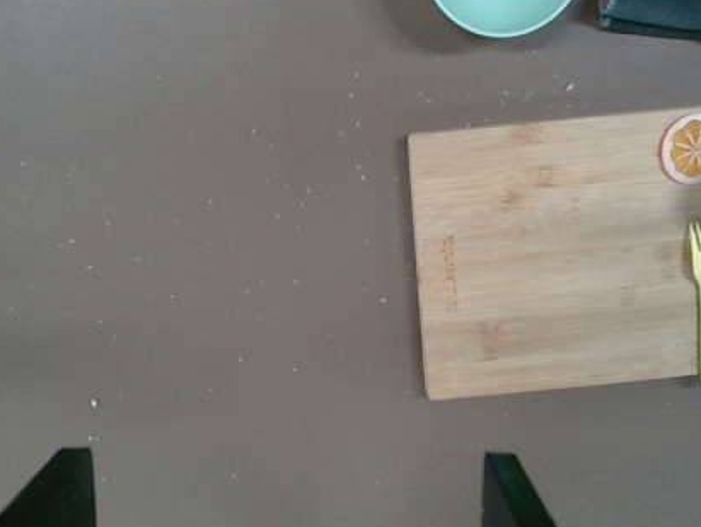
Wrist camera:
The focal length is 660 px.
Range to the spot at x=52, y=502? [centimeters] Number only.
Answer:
12.9
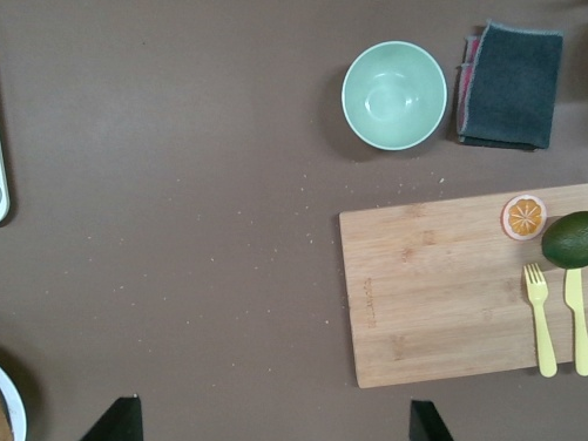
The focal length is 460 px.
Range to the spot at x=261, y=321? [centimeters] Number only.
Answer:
60.4
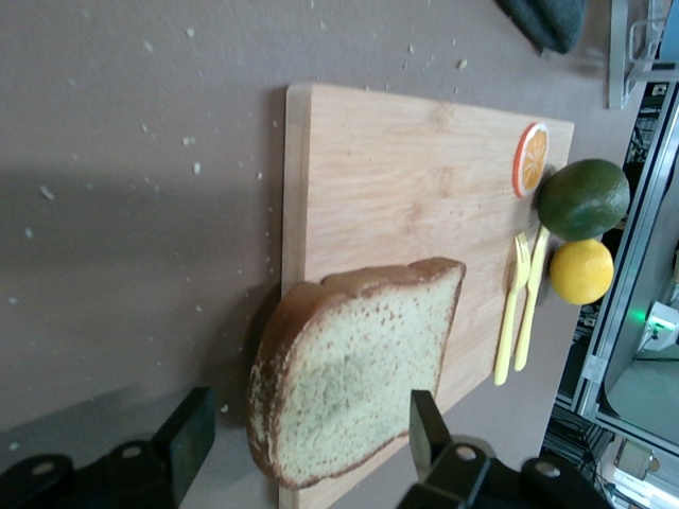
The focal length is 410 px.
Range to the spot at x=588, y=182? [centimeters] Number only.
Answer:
32.0
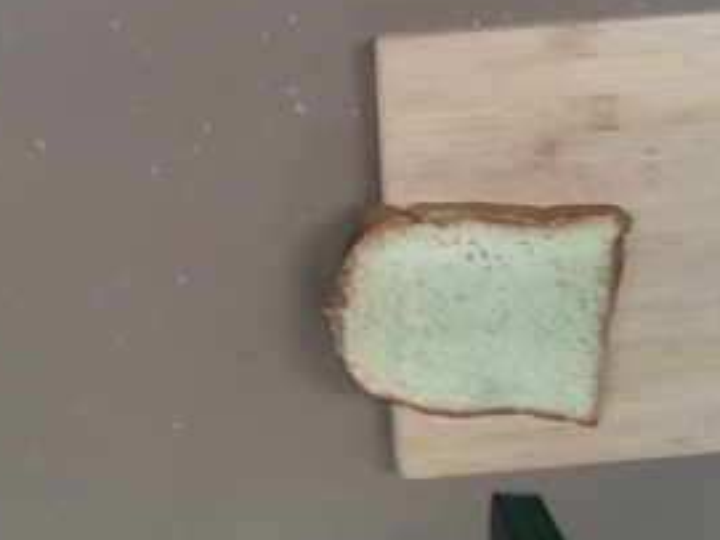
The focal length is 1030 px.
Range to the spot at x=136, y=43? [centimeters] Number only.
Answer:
49.1
